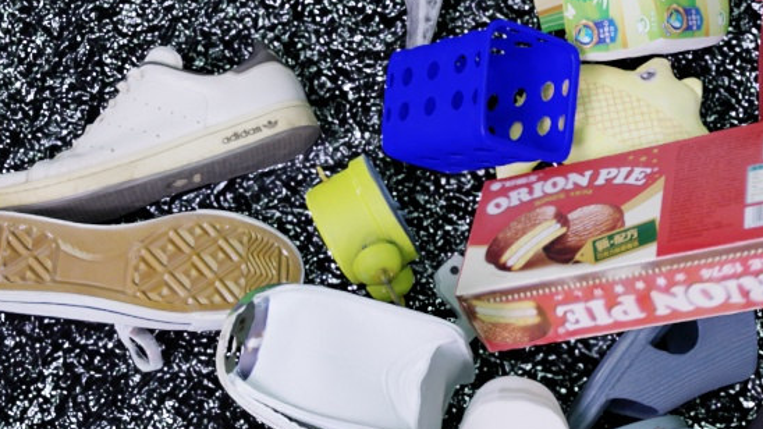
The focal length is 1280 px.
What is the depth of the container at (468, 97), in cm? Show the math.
Endpoints: (383, 96), (577, 96)
Real size ~ 13.5 cm
Size in pixels = 577 - 383 = 194 px
Depth = focal length * real size / size in pixels = 1280 * 13.5 / 194 = 89.1 cm
